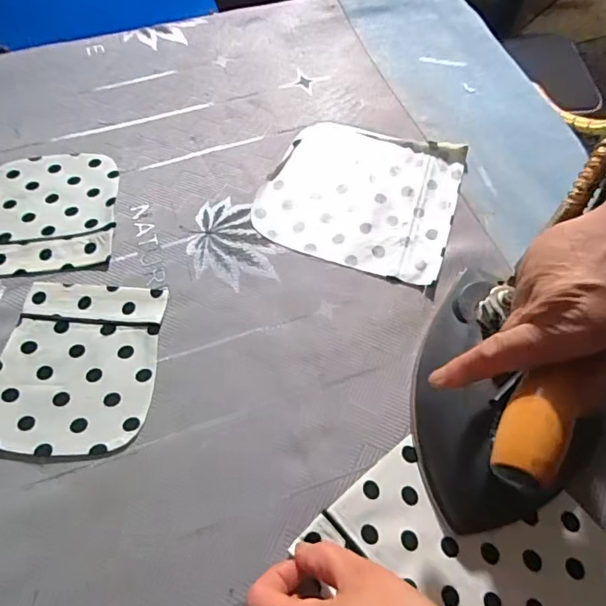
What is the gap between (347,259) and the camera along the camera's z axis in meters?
0.420

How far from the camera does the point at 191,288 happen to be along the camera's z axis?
1.317 ft

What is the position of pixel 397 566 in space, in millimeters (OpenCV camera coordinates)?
(60, 168, 305)

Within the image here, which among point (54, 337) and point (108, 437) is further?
point (54, 337)

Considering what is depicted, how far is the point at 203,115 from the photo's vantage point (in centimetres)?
50.7

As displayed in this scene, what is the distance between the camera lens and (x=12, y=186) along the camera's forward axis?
0.451 m

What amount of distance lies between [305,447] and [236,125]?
336mm

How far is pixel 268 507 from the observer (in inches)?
12.68

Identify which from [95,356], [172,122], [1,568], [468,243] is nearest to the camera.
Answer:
[1,568]

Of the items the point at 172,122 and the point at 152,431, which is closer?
the point at 152,431

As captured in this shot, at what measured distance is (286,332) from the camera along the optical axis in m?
0.382

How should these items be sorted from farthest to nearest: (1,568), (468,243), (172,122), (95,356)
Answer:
(172,122) > (468,243) > (95,356) > (1,568)

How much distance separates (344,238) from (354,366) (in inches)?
4.77

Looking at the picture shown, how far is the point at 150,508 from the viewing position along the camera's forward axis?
1.040 ft

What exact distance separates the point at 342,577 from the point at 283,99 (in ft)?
1.488

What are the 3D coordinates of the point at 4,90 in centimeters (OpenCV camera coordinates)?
(-32.3, -22.9, 51.6)

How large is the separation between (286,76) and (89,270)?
1.012 feet

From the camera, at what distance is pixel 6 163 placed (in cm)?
46.5

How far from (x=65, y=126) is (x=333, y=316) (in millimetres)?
346

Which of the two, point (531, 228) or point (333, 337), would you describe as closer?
point (333, 337)

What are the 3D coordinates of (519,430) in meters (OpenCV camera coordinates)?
(0.108, 0.064, 0.243)

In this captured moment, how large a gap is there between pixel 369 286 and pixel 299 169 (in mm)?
143

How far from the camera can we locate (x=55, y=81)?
0.522 meters
